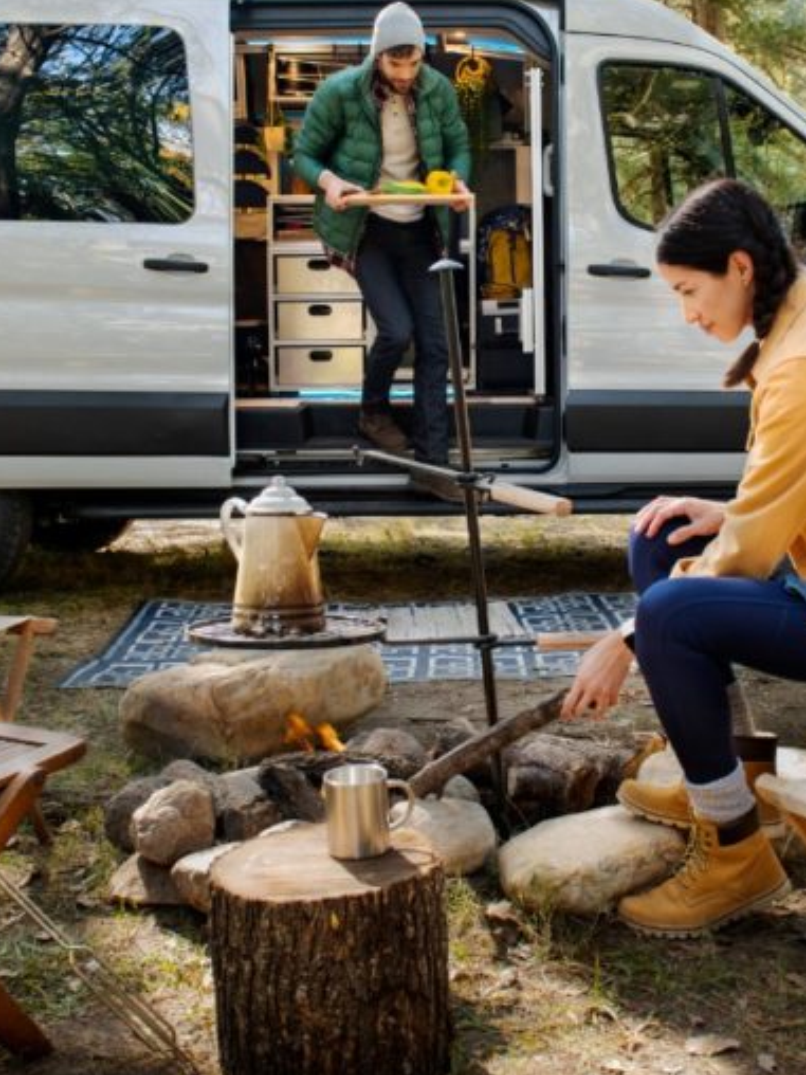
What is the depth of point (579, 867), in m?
3.152
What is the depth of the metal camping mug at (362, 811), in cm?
251.8
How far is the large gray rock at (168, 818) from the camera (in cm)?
328.1
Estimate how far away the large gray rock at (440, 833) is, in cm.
333.0
